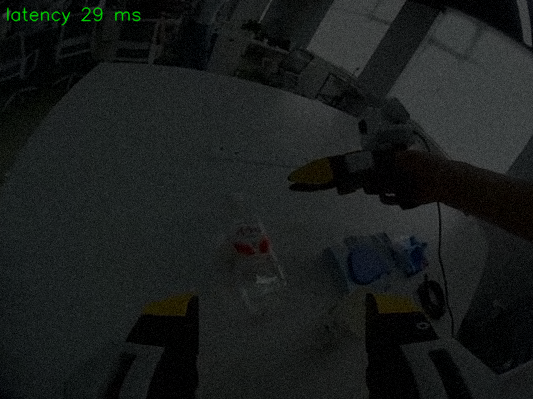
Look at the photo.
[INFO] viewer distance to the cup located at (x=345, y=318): 20.6 cm
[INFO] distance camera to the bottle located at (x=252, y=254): 25.2 cm
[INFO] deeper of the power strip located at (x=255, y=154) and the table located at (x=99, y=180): the power strip
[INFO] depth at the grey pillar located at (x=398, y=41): 195.5 cm
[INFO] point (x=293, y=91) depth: 263.6 cm
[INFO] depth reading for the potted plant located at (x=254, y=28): 268.7 cm
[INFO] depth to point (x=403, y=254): 41.7 cm
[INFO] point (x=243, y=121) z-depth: 59.1 cm
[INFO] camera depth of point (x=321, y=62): 328.2 cm
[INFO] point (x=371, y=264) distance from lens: 37.5 cm
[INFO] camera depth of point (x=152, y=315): 8.1 cm
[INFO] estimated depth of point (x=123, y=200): 28.4 cm
